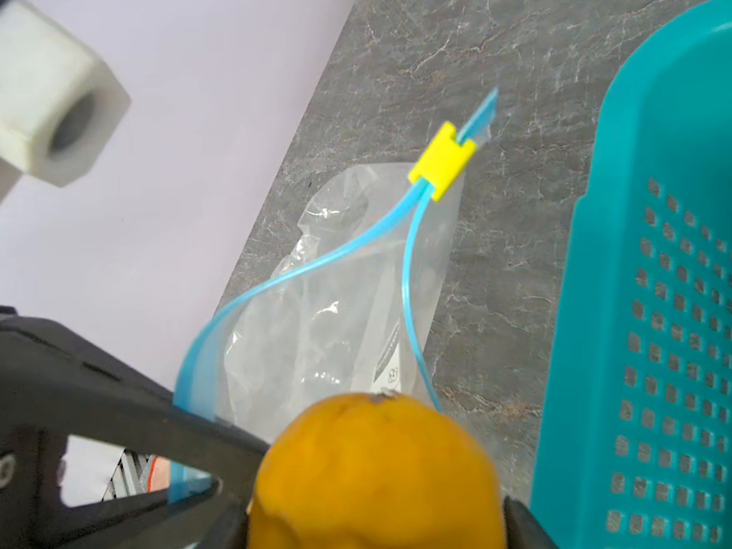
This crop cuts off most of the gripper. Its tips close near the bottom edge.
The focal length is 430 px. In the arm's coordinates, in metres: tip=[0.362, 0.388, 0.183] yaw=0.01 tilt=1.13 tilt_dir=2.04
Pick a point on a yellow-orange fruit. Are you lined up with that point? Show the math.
Yellow-orange fruit: at (371, 529)
Where the gripper would land if lowered straight down: (368, 527)
Error right in the image ≈ 0.017 m
Error up in the image ≈ 0.000 m
Image right, in the arm's axes = (cos(yaw), sin(yaw)) = (cos(0.01), sin(0.01)) = (1.000, 0.010)
Image up, in the arm's axes = (-sin(yaw), cos(yaw)) = (-0.010, 1.000)
Move = error right × image right + error up × image up = 0.017 × (1.000, 0.010) + 0.000 × (-0.010, 1.000) = (0.017, 0.000) m
Goal = tip + move = (0.362, 0.388) + (0.017, 0.000) = (0.379, 0.388) m
Distance to move = √(0.017² + 0.000²) = 0.017 m
Lined up (within 0.02 m)? 0.017 < 0.02, so yes
